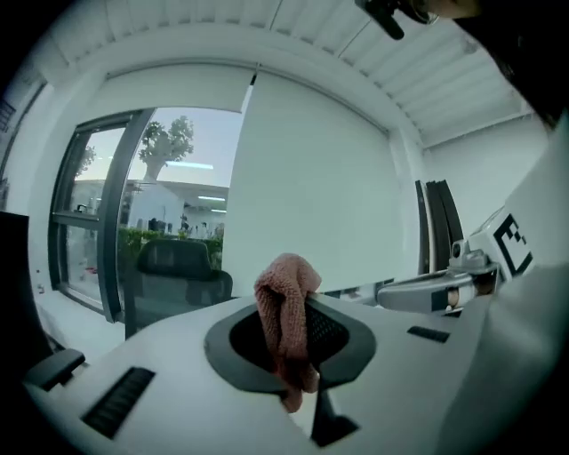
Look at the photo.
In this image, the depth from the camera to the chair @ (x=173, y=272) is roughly 0.481 m.
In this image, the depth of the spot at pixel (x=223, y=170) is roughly 0.756 m.
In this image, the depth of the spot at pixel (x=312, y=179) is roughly 0.874 m.
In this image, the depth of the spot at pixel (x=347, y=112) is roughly 1.088 m.
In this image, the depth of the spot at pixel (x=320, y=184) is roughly 0.894 m.
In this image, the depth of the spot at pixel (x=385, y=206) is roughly 1.149 m.
